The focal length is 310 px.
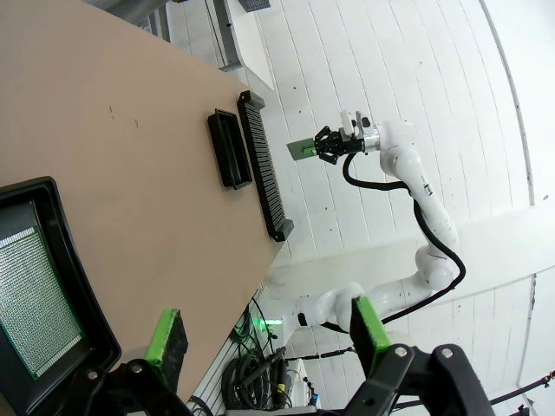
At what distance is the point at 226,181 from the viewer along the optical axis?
690mm

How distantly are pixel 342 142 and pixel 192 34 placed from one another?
74.45 inches

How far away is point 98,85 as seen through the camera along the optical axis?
0.34 m

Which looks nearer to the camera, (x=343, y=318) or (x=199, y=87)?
(x=199, y=87)

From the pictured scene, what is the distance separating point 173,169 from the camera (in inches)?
19.58

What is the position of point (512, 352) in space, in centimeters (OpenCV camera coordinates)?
(208.5, 124.1, 201.8)

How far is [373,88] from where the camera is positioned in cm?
194.2

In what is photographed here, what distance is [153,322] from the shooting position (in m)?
0.37

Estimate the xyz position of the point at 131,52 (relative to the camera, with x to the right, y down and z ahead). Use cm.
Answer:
(-23.1, -25.4, 41.5)

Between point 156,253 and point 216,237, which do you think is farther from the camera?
point 216,237

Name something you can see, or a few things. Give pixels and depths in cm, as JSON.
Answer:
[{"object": "board", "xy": [301, 149], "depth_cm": 92.2}, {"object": "rack", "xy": [264, 169], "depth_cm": 98.2}]

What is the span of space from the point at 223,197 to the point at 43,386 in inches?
21.06

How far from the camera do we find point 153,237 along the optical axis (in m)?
0.41

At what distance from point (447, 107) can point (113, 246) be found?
85.95 inches

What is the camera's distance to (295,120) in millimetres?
2084

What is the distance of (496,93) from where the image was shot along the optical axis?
68.76 inches

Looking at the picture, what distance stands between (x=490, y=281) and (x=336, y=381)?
1493 millimetres
